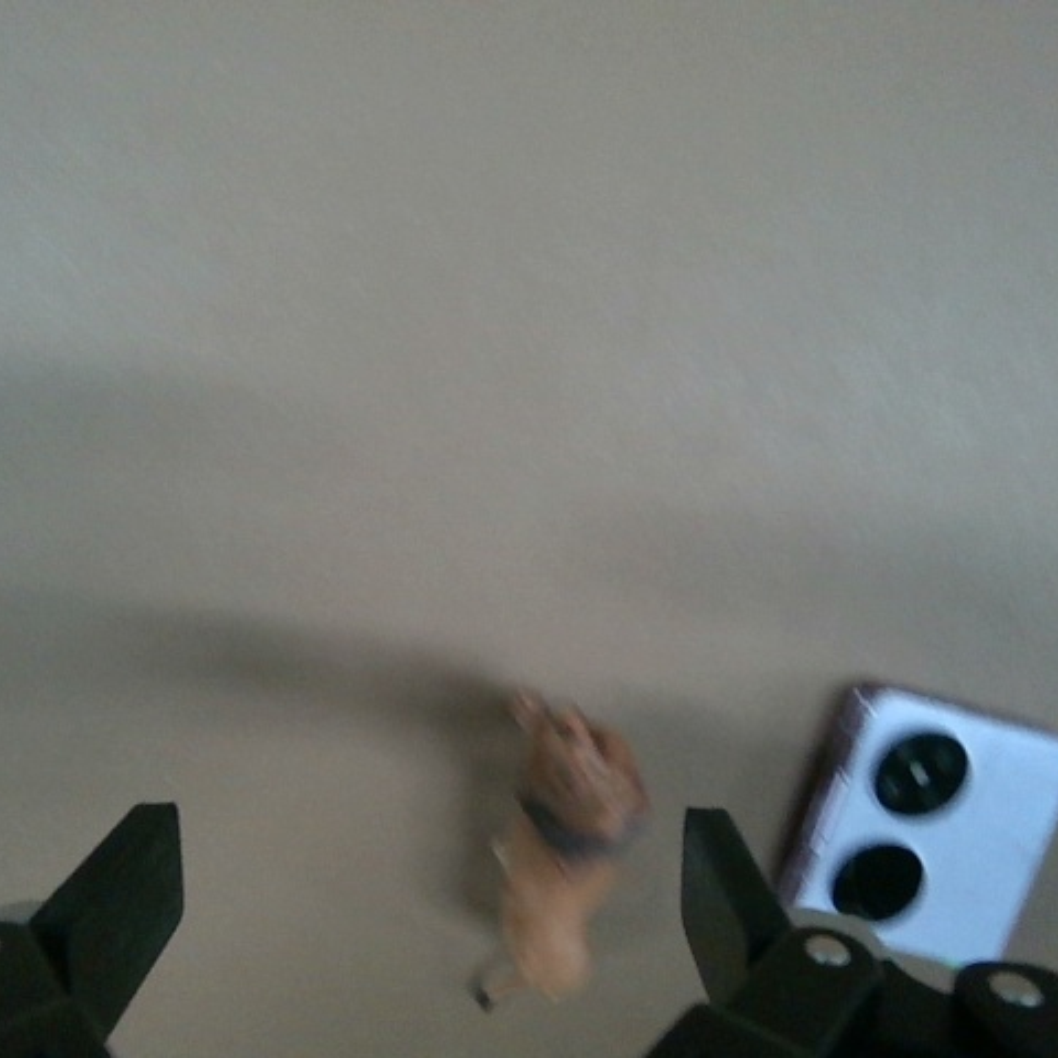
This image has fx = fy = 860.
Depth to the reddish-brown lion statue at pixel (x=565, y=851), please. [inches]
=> About 9.2 inches
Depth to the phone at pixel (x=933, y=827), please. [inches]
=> About 10.8 inches
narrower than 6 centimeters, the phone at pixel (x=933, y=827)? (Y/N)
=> N
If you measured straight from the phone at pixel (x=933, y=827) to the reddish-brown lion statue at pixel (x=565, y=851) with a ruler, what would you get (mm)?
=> About 131 millimeters
